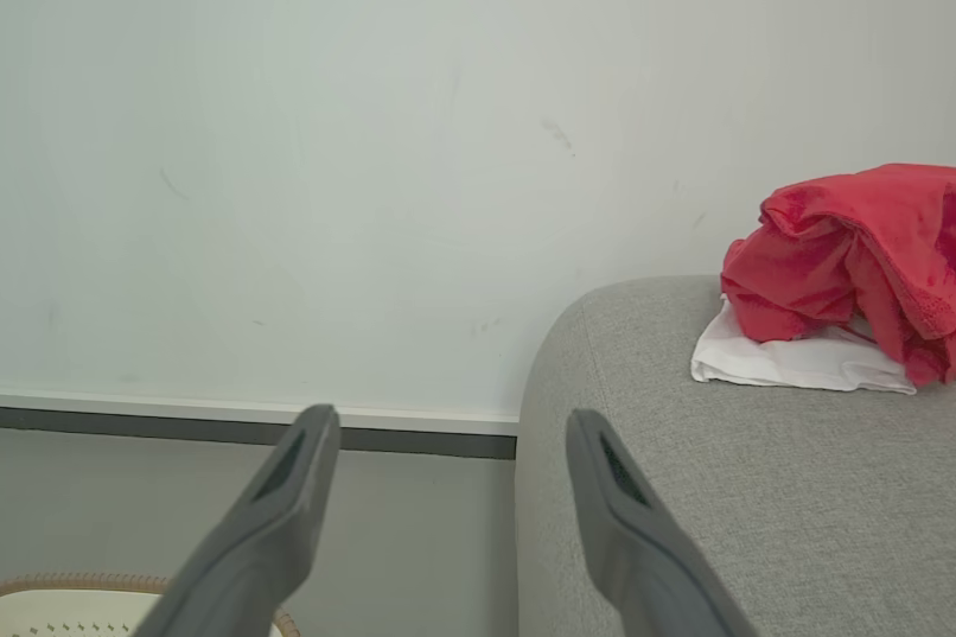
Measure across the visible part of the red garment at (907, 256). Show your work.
Real size ~ 11.5 cm
Endpoints: (904, 165), (913, 382)
Apparent size = sqrt((913 - 904)**2 + (382 - 165)**2) = 217 px
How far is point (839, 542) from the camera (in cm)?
24.3
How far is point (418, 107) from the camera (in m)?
0.580
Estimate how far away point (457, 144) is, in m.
0.596
